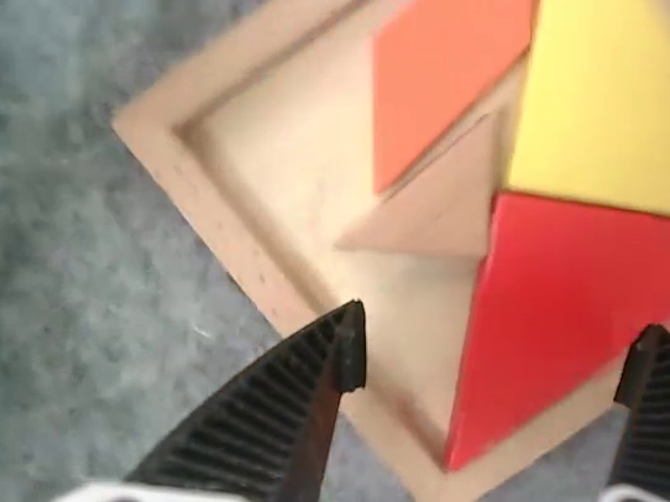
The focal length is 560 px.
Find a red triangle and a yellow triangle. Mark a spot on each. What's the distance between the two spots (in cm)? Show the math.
Red triangle: pixel (581, 308), depth: about 13.3 cm
Yellow triangle: pixel (618, 98), depth: about 12.7 cm
Offset in the image plane: about 4.9 cm
Depth offset = 13.3 - 12.7 = 0.6 cm
Total distance = sqrt(offset in the image plane^2 + depth offset^2) = sqrt(4.9^2 + 0.6^2) = 4.9 cm
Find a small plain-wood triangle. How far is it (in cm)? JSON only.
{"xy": [433, 214], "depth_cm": 13.1}
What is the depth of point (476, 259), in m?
0.137
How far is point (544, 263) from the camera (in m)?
0.131
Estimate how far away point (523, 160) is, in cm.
12.9
